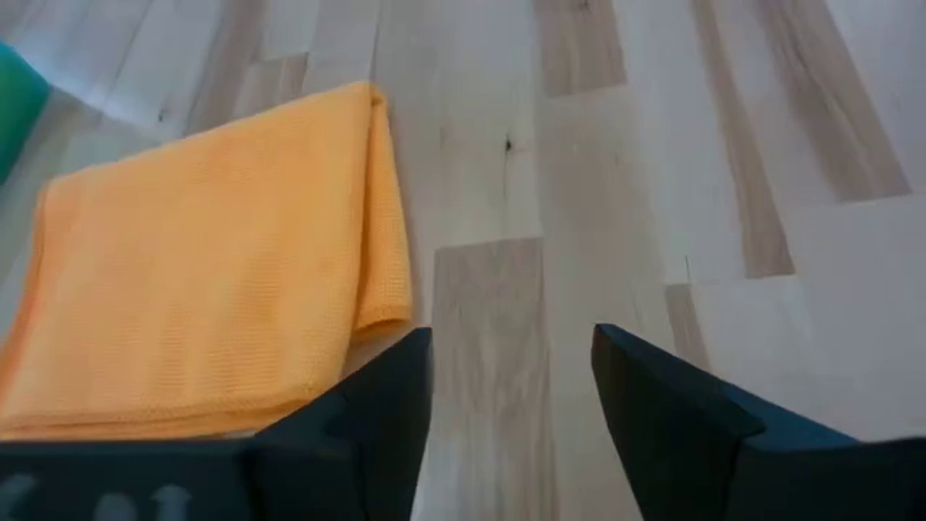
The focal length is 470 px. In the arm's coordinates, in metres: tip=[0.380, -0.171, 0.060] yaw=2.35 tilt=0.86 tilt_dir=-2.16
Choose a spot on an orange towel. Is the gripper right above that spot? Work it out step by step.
Orange towel: at (220, 255)
Where the gripper would land: (538, 403)
Error right in the picture ≈ -0.138 m
Error up in the picture ≈ 0.070 m
Picture right, in the arm's axes = (cos(yaw), sin(yaw)) = (cos(2.35), sin(2.35)) = (-0.703, 0.711)
Picture up, in the arm's axes = (-sin(yaw), cos(yaw)) = (-0.711, -0.703)
Move = error right × picture right + error up × picture up = -0.138 × (-0.703, 0.711) + 0.070 × (-0.711, -0.703) = (0.047, -0.147) m
New position = tip + move = (0.380, -0.171) + (0.047, -0.147) = (0.427, -0.318) m
Length of the move = √(0.047² + (-0.147)²) = 0.154 m
Lined up (within 0.02 m)? 0.154 ≥ 0.02, so no
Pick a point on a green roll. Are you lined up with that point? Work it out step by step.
Green roll: at (23, 86)
Where the gripper would land: (538, 403)
Error right in the picture ≈ -0.347 m
Error up in the picture ≈ 0.234 m
Picture right, in the arm's axes = (cos(yaw), sin(yaw)) = (cos(2.35), sin(2.35)) = (-0.703, 0.711)
Picture up, in the arm's axes = (-sin(yaw), cos(yaw)) = (-0.711, -0.703)
Move = error right × picture right + error up × picture up = -0.347 × (-0.703, 0.711) + 0.234 × (-0.711, -0.703) = (0.078, -0.411) m
New position = tip + move = (0.380, -0.171) + (0.078, -0.411) = (0.458, -0.582) m
Length of the move = √(0.078² + (-0.411)²) = 0.418 m
Lined up (within 0.02 m)? 0.418 ≥ 0.02, so no
